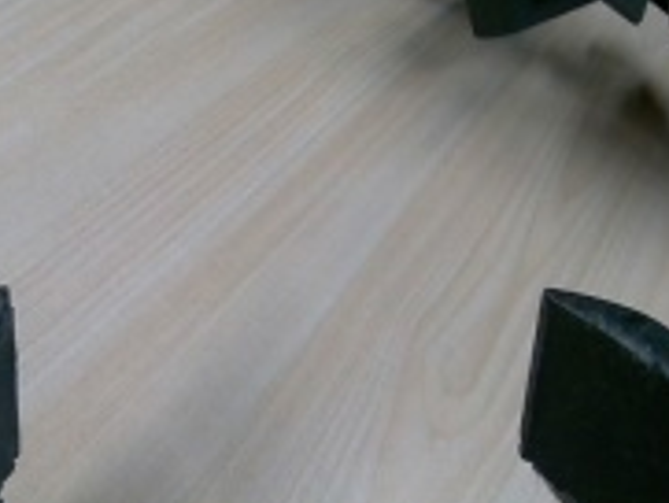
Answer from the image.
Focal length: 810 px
(1) Say the depth of the spot at column 75, row 79. (in cm) Return JSON.
Solution: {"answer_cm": 19.4}
(2) Give me the depth of the spot at column 541, row 31. (in cm) Return JSON.
Solution: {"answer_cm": 34.3}
(3) What is the depth value of the spot at column 486, row 157? (in cm) Return JSON.
Solution: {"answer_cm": 26.7}
(4) Depth estimate for the spot at column 426, row 464, please. (in cm) Return JSON.
Solution: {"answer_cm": 17.9}
(5) Of the spot at column 79, row 216 and the spot at column 197, row 109, which lies nearer to the camera? Return JSON.
Solution: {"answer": "spot at column 79, row 216"}
